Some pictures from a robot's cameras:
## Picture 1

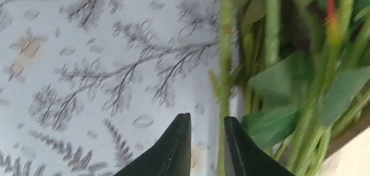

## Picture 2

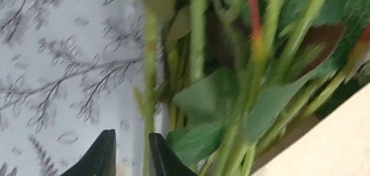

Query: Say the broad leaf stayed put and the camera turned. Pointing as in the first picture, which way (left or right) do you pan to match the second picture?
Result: right
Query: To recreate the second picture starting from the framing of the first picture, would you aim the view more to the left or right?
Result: right
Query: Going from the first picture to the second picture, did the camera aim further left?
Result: no
